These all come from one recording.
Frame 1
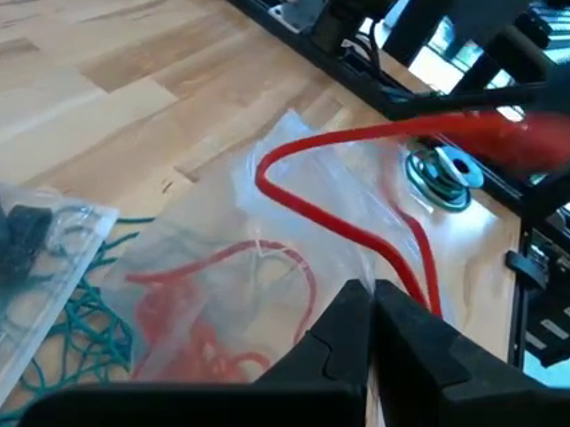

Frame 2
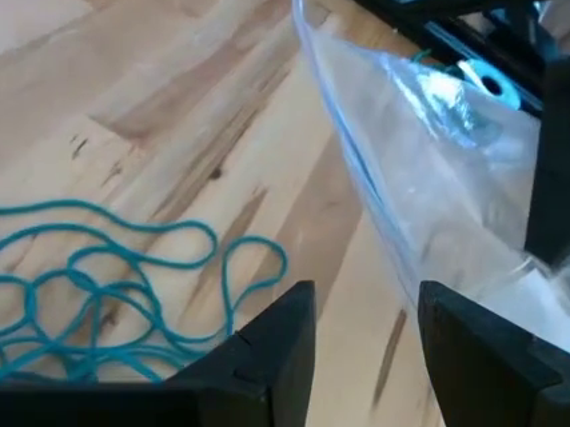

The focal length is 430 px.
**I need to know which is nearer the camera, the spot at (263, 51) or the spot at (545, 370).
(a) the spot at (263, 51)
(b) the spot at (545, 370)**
(b)

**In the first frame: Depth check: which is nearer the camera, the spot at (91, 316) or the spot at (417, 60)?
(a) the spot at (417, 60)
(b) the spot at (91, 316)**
(b)

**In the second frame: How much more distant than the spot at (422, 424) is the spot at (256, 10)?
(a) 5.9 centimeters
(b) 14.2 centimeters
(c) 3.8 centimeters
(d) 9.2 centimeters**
(b)

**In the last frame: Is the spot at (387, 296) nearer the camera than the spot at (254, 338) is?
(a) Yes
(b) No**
(b)

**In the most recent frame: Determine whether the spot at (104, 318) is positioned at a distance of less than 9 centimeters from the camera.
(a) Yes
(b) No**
(b)

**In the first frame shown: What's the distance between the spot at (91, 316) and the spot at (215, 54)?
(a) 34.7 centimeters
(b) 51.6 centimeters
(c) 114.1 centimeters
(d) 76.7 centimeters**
(a)

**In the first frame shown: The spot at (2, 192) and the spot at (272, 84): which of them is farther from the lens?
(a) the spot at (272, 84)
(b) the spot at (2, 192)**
(a)

